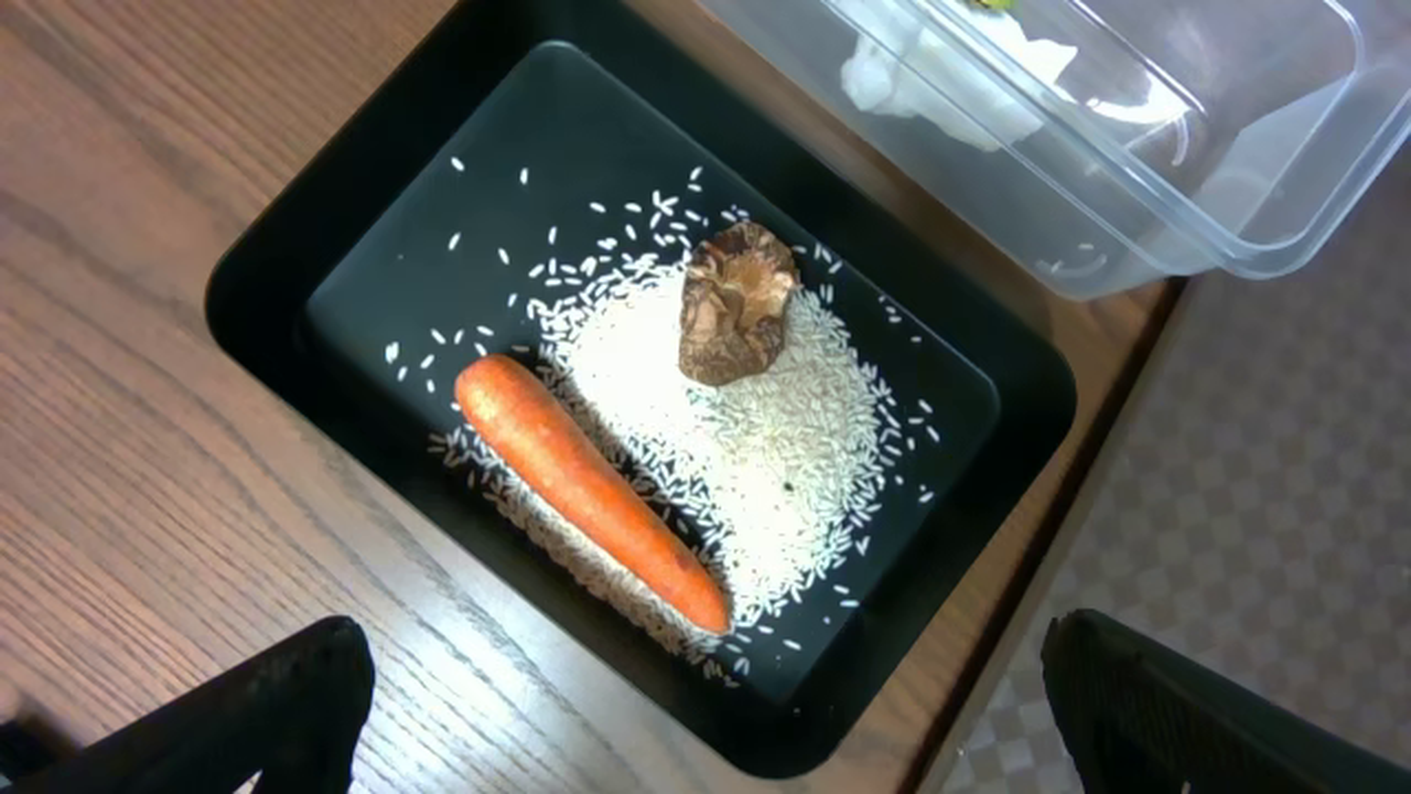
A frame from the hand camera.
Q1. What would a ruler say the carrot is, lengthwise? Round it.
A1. 14 cm

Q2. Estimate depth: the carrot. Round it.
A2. 25 cm

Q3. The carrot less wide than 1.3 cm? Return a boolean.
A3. false

